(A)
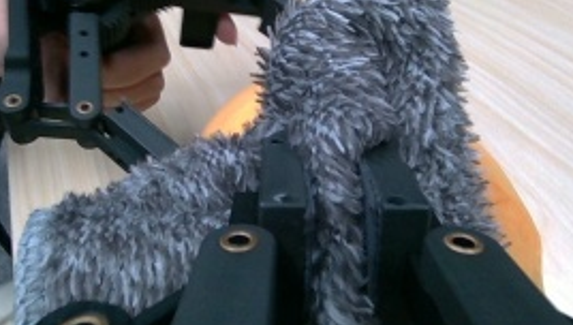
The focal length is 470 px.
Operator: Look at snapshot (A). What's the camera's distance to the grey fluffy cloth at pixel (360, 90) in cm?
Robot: approx. 8.9cm
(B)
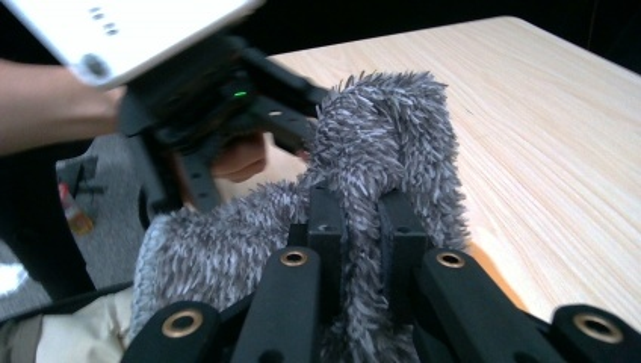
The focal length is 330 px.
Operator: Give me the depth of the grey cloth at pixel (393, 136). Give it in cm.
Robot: approx. 9.2cm
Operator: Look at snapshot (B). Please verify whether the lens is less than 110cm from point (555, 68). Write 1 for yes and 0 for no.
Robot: 1
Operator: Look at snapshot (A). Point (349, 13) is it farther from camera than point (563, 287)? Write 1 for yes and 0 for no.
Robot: 0
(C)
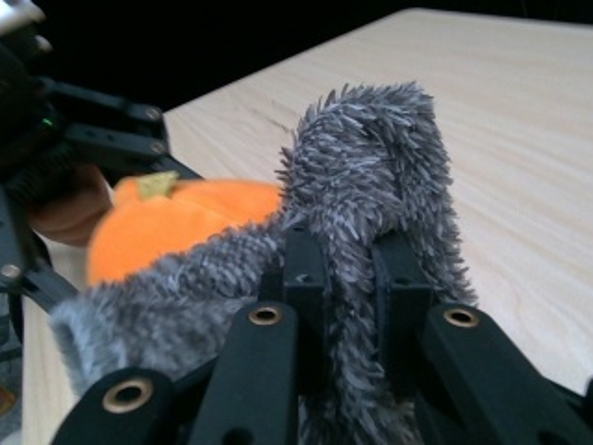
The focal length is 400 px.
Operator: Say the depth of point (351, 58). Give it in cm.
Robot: approx. 52.8cm
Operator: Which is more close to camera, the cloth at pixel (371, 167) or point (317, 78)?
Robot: the cloth at pixel (371, 167)
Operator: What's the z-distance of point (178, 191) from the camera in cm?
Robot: approx. 14.1cm
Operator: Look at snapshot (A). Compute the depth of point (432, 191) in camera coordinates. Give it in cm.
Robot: approx. 9.4cm
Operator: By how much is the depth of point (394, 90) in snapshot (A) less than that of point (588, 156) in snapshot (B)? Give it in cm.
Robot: 23.2cm
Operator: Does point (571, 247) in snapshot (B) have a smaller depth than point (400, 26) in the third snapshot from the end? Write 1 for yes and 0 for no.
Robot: 0
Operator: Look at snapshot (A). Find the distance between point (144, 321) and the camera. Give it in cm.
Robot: approx. 6.7cm
